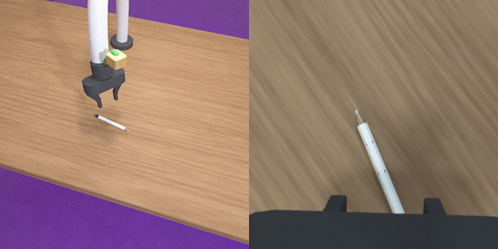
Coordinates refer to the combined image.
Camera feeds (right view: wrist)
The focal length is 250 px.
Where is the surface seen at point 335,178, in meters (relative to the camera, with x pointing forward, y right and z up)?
(0.221, -0.033, -0.047)

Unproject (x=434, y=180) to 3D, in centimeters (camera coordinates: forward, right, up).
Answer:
(21.8, 5.3, -4.9)

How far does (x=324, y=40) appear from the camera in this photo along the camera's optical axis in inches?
9.20

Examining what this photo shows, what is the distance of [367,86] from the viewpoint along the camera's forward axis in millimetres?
228

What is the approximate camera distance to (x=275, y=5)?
23.9cm

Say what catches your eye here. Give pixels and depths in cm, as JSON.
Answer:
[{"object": "pencil", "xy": [379, 165], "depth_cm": 21.3}]

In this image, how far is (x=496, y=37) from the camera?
22.9 centimetres

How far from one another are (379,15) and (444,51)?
68mm

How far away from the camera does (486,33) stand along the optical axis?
22.9cm

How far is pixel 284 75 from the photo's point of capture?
23.2 cm

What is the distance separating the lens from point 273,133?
22.7cm

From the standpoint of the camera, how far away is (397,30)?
23.2 centimetres
